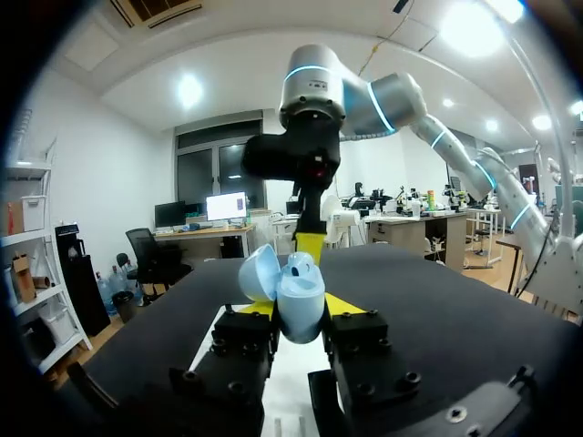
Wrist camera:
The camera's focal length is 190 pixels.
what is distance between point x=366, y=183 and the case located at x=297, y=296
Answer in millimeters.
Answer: 2777 mm
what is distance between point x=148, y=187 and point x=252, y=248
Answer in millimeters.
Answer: 1870 mm
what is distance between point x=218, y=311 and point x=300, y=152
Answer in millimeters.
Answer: 282 mm
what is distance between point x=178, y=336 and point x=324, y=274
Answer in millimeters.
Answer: 342 mm
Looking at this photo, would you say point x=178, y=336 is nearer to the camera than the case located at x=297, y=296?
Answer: no
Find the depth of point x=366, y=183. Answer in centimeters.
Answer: 262.0 cm
